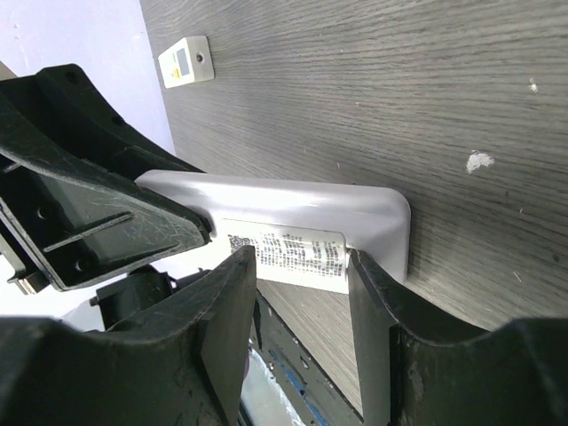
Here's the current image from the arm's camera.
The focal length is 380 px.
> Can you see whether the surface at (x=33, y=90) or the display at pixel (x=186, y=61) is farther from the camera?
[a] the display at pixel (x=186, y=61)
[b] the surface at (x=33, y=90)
a
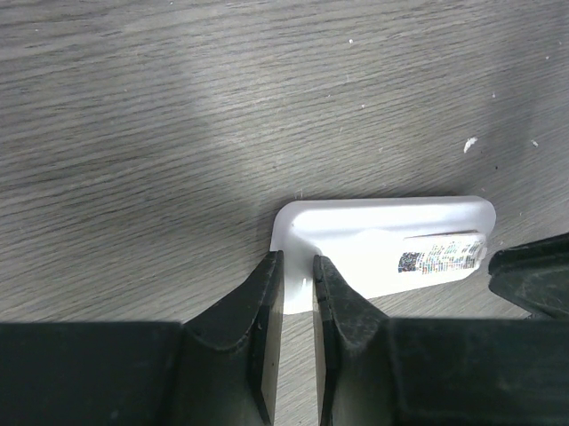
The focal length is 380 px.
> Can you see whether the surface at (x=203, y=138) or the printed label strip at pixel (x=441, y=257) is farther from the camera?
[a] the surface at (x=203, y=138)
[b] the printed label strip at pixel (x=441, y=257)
b
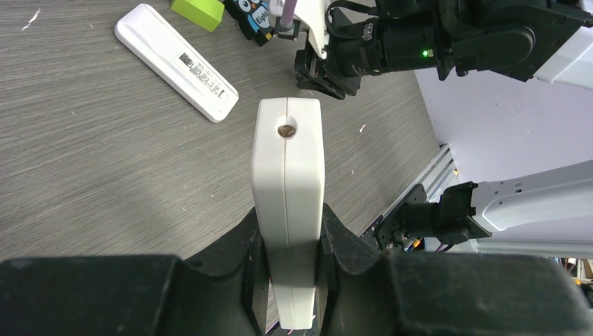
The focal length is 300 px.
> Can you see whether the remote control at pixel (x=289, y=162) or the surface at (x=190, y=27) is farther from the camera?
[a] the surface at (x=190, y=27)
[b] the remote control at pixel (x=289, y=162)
a
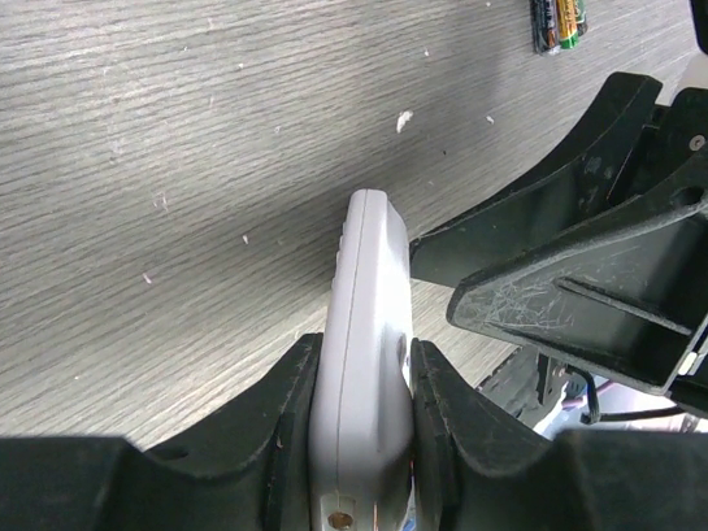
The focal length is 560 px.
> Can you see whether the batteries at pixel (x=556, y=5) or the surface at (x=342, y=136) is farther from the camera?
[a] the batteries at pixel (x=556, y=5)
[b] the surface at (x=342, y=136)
a
